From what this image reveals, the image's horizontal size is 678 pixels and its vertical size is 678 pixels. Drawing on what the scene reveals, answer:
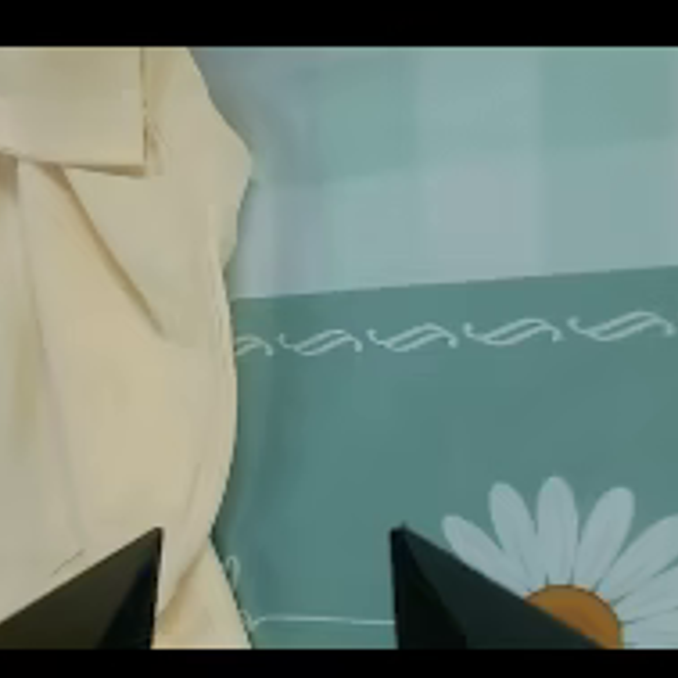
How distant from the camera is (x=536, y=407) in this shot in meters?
0.314

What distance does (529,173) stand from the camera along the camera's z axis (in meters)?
0.300

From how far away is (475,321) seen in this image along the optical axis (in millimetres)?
312

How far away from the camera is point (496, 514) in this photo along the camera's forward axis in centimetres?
32.4

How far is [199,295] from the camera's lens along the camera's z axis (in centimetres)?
33.0

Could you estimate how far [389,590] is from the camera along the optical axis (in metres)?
0.334

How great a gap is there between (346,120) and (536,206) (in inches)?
2.97

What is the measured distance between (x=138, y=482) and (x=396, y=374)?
0.121 meters

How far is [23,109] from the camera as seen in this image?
335 mm

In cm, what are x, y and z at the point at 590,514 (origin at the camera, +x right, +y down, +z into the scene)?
(9.5, 6.7, 31.7)

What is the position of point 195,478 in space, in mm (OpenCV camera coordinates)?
(-60, 59, 340)

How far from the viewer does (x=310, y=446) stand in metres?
0.333

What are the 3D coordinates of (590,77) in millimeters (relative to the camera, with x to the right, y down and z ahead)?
(83, -87, 290)

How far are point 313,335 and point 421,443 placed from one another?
60 millimetres

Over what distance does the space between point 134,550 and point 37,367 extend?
0.667 ft

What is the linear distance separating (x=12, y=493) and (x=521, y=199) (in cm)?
25.2

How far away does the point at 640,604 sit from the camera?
1.038 ft

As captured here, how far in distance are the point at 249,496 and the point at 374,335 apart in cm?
8.8
